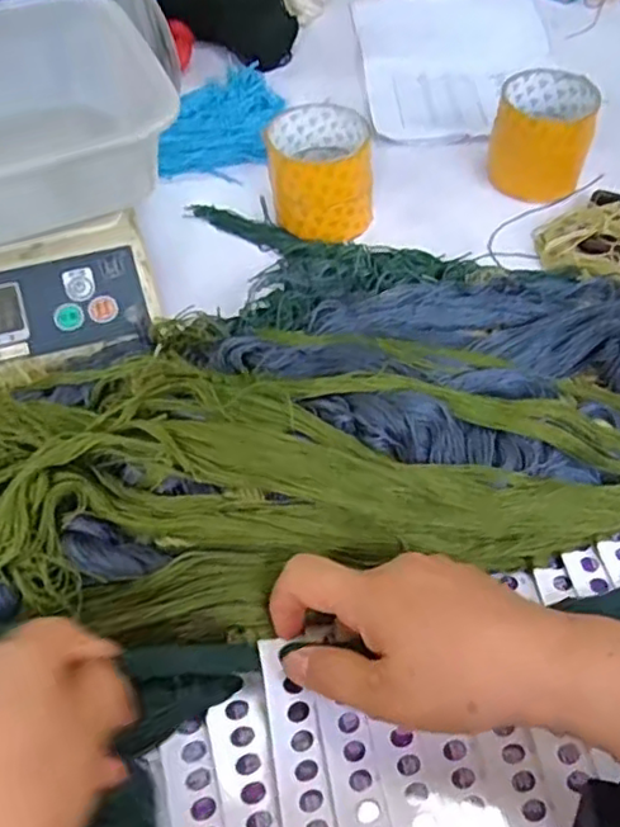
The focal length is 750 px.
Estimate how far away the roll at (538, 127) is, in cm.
65.2
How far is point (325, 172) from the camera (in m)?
0.572
